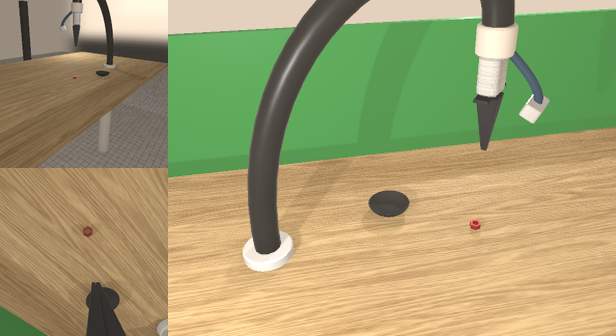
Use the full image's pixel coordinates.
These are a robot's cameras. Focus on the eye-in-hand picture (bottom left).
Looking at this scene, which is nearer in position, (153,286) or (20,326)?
(153,286)

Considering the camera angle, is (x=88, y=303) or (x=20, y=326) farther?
(x=20, y=326)

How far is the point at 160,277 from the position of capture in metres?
0.309

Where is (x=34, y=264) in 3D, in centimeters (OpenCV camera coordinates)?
(-12.0, 3.0, 29.4)

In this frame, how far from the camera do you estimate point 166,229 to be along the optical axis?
26.2 cm

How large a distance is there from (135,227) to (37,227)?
0.208 meters

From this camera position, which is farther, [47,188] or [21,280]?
[21,280]

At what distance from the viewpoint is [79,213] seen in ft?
0.816

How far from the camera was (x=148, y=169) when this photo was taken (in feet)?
0.719

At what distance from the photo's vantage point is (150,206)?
24.3cm

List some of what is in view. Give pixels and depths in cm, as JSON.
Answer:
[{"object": "nut", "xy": [89, 234], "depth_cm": 25.8}]

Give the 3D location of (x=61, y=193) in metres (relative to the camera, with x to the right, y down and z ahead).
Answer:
(-0.043, -0.113, 0.234)

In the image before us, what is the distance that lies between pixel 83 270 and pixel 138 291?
0.529 ft

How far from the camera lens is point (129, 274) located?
30.5 cm

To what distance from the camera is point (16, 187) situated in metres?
0.230

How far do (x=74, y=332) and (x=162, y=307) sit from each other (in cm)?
27.8

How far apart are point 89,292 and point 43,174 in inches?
11.20

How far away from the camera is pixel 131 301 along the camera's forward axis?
341mm
